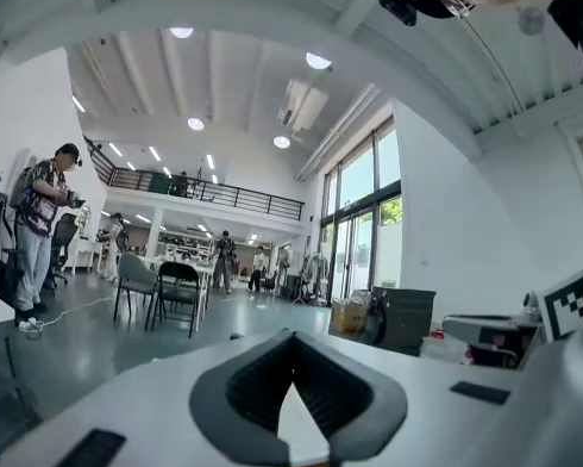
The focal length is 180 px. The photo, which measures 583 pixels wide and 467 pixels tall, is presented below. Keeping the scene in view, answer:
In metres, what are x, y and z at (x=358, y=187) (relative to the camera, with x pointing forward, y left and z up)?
(4.312, -1.675, 1.161)

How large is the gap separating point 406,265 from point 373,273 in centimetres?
102.5

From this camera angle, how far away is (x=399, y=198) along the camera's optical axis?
3027mm

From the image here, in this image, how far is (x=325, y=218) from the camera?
5592mm

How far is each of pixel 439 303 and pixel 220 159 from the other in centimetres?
695.9

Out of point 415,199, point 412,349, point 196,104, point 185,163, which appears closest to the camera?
point 412,349

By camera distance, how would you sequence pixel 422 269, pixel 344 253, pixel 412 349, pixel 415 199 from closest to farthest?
pixel 412 349
pixel 422 269
pixel 415 199
pixel 344 253

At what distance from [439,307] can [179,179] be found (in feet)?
23.827

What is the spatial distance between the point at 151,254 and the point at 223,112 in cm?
511.8

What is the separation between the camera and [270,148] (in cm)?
649.2

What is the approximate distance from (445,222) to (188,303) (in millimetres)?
3103

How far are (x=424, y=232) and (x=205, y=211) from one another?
5659 millimetres

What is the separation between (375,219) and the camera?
3427 mm

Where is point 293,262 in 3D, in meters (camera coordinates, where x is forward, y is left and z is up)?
(5.645, -0.056, -0.927)

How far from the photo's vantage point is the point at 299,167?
267.71 inches

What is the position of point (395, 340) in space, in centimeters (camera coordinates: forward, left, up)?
(132.9, -94.6, -95.0)

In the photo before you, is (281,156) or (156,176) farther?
(281,156)

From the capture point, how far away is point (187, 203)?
5.253 m

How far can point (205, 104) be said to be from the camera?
491.5 centimetres

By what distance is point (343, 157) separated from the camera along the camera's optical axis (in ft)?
17.014

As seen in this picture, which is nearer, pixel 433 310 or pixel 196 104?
pixel 433 310

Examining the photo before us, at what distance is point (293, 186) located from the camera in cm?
668.0

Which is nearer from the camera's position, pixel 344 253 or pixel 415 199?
pixel 415 199
